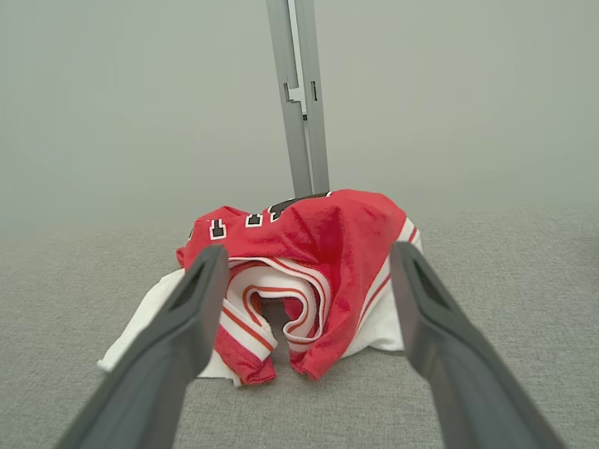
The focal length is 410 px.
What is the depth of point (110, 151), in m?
0.92
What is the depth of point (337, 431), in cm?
24.3
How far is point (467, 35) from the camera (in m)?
0.68
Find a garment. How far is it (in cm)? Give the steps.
Position in the image: (306, 246)
Edge pixels: (292, 200), (317, 377)
Size in pixels = sqrt((317 - 292)^2 + (377 - 200)^2) = 179 px
Actual size ≈ 12.5 cm
Depth = focal length * actual size / size in pixels = 410 * 12.5 / 179 = 28.6 cm
